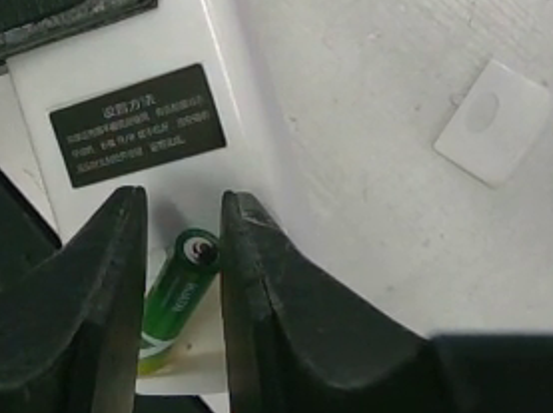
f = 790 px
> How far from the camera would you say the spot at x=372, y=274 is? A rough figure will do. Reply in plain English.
The spot at x=372, y=274 lies at roughly 38cm from the camera.
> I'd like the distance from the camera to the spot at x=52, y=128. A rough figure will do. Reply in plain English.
The spot at x=52, y=128 is at a depth of 16cm.
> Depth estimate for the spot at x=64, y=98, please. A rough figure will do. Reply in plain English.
From the lens, the spot at x=64, y=98 is about 15cm away.
